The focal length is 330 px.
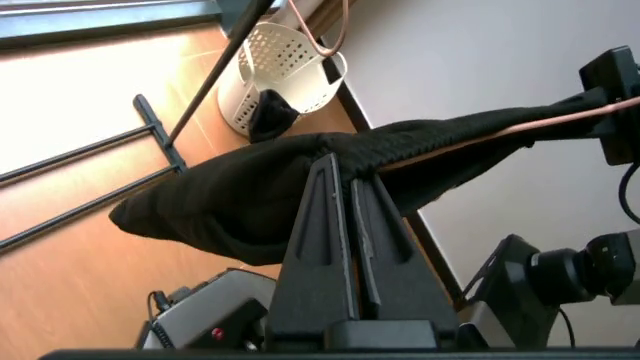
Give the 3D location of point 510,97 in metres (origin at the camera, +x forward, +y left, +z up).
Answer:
(1.229, -0.733, 0.316)

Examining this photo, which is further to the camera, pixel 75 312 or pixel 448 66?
pixel 448 66

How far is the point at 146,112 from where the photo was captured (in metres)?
1.127

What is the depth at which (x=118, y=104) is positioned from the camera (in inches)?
43.41

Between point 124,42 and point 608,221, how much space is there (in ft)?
6.240

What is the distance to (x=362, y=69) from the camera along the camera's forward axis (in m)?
1.602

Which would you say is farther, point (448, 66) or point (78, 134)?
point (448, 66)

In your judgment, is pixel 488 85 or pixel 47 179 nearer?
pixel 47 179

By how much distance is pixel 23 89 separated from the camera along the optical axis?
3.145 ft

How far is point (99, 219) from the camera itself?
0.976 m

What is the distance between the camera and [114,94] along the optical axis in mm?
1105

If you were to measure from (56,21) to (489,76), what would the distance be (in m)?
1.501

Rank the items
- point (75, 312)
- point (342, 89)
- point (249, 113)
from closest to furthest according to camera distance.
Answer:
point (75, 312), point (249, 113), point (342, 89)

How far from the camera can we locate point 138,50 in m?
1.205

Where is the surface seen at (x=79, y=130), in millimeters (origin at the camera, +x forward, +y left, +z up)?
(1010, 741, 157)

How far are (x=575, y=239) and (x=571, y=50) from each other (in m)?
0.739

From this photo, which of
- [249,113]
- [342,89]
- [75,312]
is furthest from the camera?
[342,89]

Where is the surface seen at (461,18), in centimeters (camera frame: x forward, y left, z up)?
(122.5, -54.5, 61.4)

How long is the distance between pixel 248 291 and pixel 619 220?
1.333m

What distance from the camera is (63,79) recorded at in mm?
1028

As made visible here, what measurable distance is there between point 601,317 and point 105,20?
2179 mm

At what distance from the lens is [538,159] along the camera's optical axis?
1.267 meters

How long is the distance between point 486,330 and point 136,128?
45.17 inches
